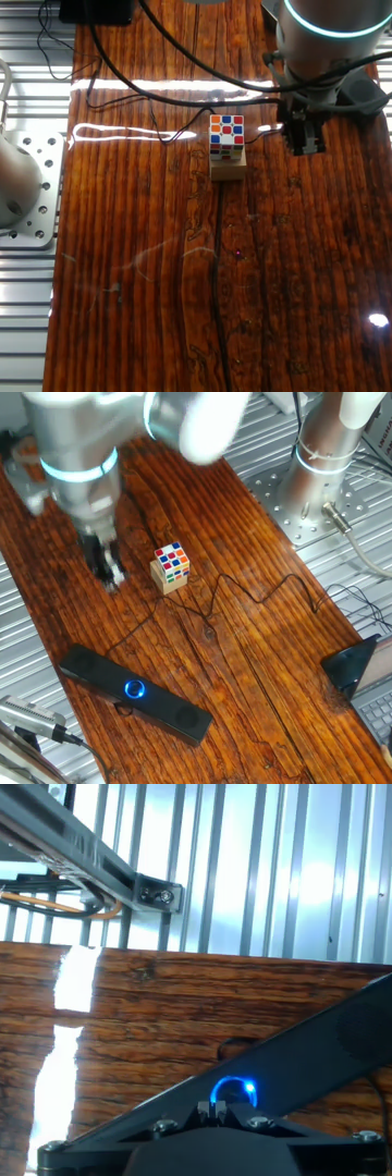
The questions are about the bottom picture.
Okay, how far behind the metal bar at (76, 849) does the point at (92, 936) sit (cm)? Answer in JSON.
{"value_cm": 15.8}
Is it the case that the point at (381, 1041) lies farther from the camera than the point at (258, 964)? Answer in JSON.
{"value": false}
How big is the depth gap between the point at (16, 1134) and the point at (358, 1037) (cm)? Answer in JSON.
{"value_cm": 11.4}
For this image, determine the depth of the point at (304, 1023). In cm, please. Answer in JSON.
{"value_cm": 37.7}
What distance is the point at (373, 1077) from the camera at (cm)? Answer in JSON.
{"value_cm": 41.8}
Estimate the real-world distance between the point at (16, 1134) and the metal bar at (76, 849). In cm, please. Answer in JSON.
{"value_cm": 29.2}
Compute the norm of the vector from the point at (304, 1023) to the point at (373, 1077). In cm, please. Answer in JSON.
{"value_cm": 9.4}
